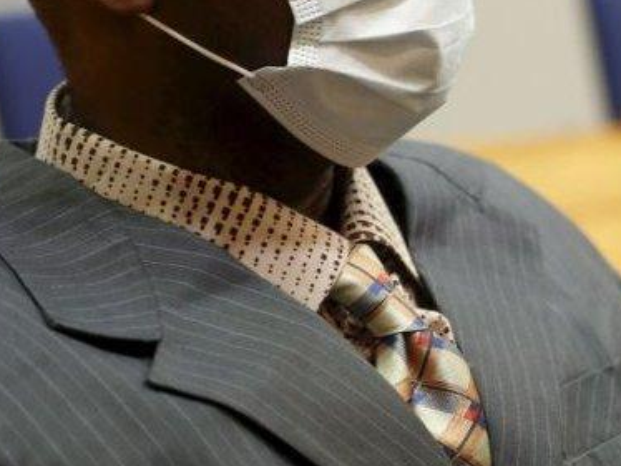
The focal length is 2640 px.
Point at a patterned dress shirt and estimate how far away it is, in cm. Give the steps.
Location: (246, 221)
Opposite edges: (40, 135), (452, 330)
Span in pixels = sqrt((452 - 40)^2 + (330 - 135)^2) = 456 px
True span: about 21.0 cm
Distance from the camera = focal length * true span / span in pixels = 2640 * 21.0 / 456 = 121.6 cm
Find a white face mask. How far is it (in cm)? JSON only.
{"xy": [361, 14], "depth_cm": 123.5}
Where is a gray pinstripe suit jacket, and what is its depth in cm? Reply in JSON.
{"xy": [241, 368], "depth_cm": 114.5}
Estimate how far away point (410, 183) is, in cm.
133.5
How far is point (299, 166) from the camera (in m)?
1.239
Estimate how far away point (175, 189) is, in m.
1.204
